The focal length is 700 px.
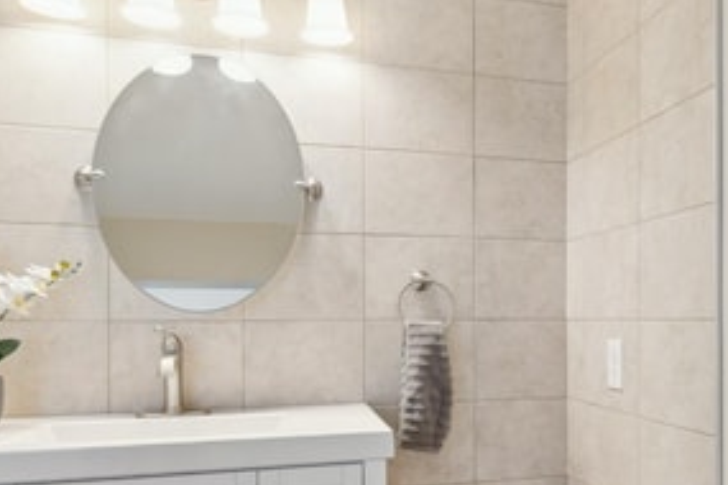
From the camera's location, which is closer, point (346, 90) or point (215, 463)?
point (215, 463)

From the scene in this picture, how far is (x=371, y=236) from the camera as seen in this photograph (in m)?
1.88

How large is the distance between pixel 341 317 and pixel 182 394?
42 centimetres

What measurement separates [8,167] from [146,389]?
1.94 feet

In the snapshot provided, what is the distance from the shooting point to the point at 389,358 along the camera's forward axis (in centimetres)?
186

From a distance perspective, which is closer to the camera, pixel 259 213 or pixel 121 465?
pixel 121 465

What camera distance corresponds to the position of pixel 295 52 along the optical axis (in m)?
1.93

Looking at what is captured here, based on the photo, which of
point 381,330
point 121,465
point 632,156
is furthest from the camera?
point 381,330

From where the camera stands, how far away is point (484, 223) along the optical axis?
191 centimetres

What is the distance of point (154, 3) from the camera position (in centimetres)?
181

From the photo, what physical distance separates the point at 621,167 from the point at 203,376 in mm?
1142

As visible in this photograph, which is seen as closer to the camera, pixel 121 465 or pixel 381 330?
pixel 121 465

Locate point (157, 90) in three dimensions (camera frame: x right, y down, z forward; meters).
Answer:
(-0.48, -0.36, 1.89)

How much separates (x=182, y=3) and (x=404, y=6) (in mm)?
549

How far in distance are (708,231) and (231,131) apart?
1.19 m

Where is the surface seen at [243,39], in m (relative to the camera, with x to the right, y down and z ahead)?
(-0.28, -0.50, 1.92)

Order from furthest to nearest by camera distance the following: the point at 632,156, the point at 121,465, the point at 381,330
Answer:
1. the point at 381,330
2. the point at 632,156
3. the point at 121,465

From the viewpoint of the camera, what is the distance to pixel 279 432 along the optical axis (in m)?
1.40

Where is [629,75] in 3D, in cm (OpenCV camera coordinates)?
(63, -39, 161)

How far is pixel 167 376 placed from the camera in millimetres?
1731

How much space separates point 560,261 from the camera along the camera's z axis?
1.93 m

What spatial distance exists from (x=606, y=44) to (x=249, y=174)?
37.8 inches

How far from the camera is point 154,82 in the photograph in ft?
6.22
